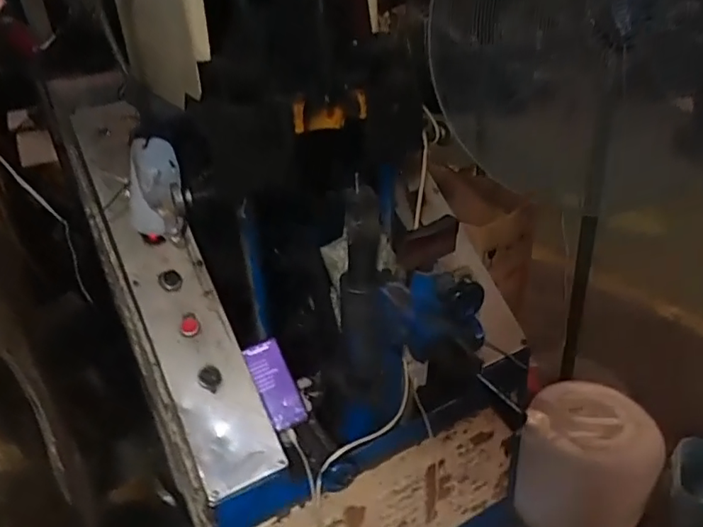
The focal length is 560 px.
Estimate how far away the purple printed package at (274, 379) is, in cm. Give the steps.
Endpoints: (258, 344), (294, 426)
Real span ≈ 15.8 cm
Span in pixels = √((294 - 258)² + (426 - 344)²) = 90 px
Depth = focal length × real span / span in pixels = 560 × 15.8 / 90 = 98.3 cm
